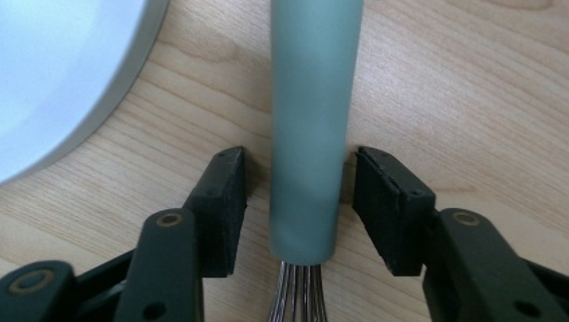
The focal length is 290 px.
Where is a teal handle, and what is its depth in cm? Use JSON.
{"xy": [314, 24], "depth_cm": 6.3}
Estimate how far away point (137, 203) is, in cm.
11.0
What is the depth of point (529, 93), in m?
0.10
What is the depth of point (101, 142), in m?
0.10
